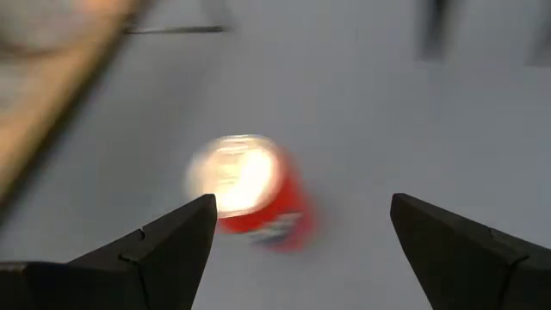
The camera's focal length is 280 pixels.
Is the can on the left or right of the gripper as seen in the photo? left
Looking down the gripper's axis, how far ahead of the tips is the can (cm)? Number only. 6.9
